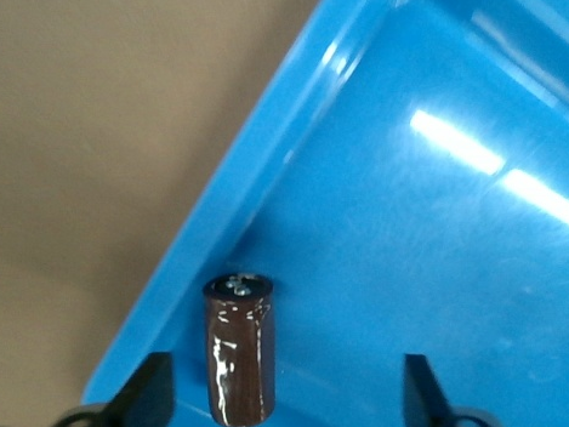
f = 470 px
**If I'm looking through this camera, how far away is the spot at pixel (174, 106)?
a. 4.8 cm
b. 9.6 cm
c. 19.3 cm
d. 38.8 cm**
c

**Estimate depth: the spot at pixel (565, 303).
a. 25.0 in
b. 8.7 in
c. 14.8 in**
b

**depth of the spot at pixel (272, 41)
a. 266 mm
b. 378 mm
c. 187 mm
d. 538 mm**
c

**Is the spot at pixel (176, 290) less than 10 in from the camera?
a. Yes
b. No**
a

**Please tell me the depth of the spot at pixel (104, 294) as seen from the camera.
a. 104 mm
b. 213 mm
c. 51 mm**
b

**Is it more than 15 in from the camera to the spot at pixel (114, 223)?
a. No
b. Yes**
a

